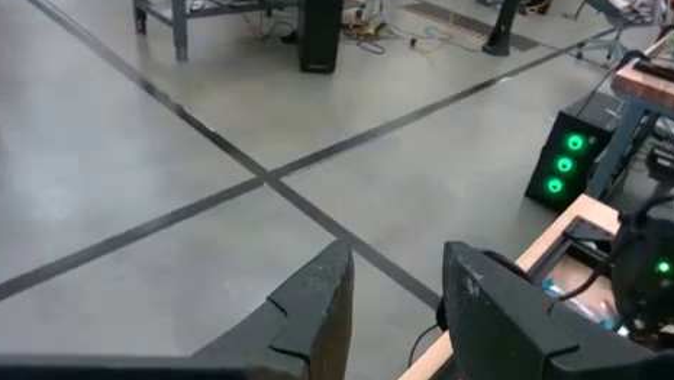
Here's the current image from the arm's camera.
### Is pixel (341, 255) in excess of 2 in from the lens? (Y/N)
Y

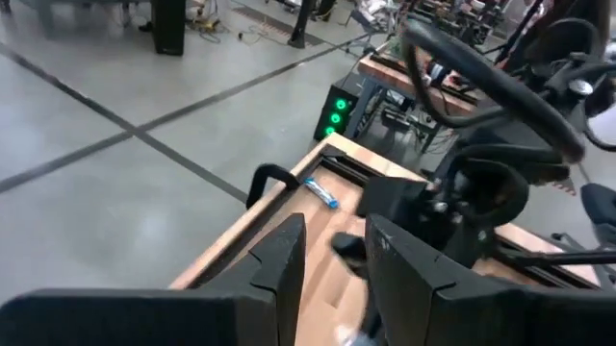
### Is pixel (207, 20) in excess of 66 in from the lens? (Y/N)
Y

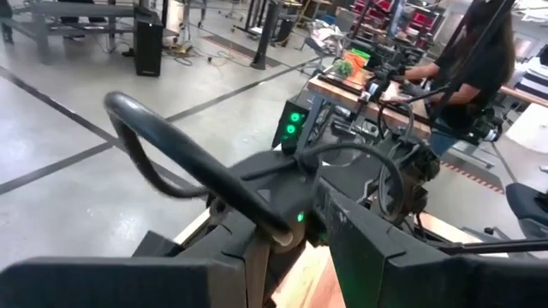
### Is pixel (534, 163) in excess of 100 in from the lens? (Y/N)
Y

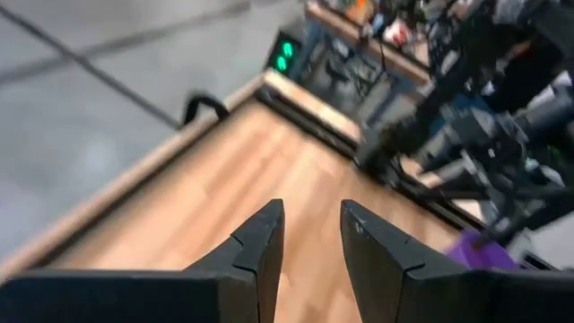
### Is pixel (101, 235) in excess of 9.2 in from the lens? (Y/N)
Y

